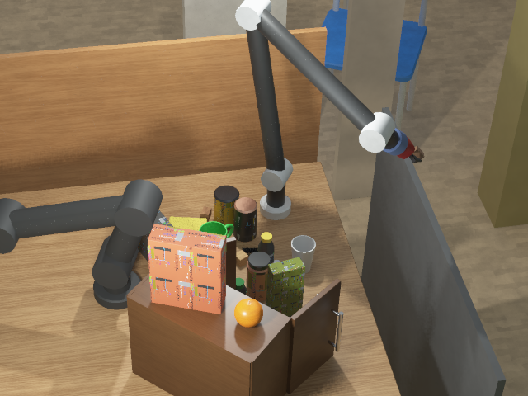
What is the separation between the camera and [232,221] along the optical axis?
3.345 m

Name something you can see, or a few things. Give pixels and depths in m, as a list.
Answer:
- jar (257, 275): 3.081 m

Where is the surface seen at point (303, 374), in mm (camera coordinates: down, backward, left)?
(444, -2926, -99)

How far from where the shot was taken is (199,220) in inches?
131.75

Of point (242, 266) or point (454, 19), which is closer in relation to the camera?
point (242, 266)

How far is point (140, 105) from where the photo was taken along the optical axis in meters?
3.422

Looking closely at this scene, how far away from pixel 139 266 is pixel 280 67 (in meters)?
0.722

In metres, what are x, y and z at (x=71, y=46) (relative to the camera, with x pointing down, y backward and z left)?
(-0.732, -5.611, 0.932)

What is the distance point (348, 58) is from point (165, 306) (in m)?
1.868

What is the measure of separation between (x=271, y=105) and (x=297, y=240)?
15.05 inches

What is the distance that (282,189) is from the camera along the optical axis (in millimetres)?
3342

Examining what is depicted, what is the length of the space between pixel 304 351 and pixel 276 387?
11.1 centimetres

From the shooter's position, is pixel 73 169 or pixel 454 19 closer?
pixel 73 169

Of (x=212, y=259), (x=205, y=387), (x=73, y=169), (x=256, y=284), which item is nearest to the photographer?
(x=212, y=259)

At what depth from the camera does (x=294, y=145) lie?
3.641 meters

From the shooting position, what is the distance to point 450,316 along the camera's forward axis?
305.7 centimetres

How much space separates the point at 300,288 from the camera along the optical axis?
304.8 centimetres

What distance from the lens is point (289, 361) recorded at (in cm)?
284.3
